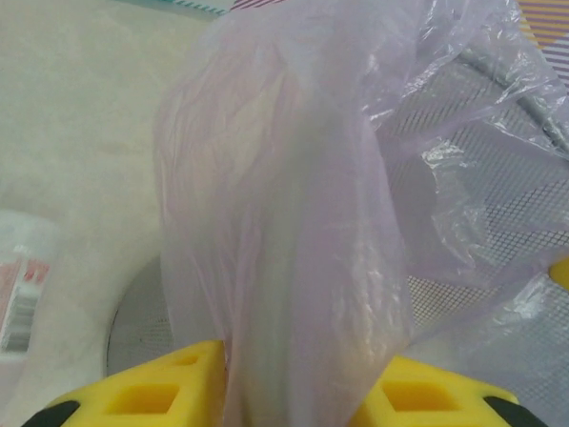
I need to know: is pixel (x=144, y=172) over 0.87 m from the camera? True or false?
False
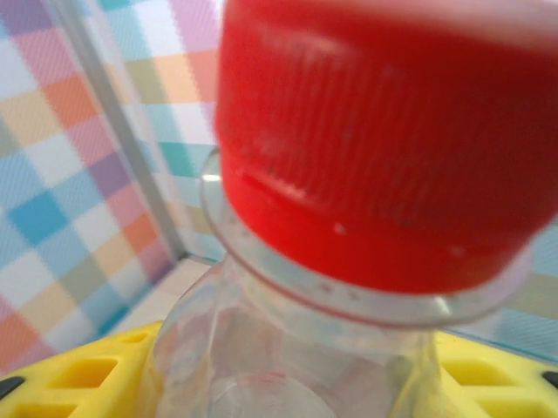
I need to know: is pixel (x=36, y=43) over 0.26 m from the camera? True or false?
True
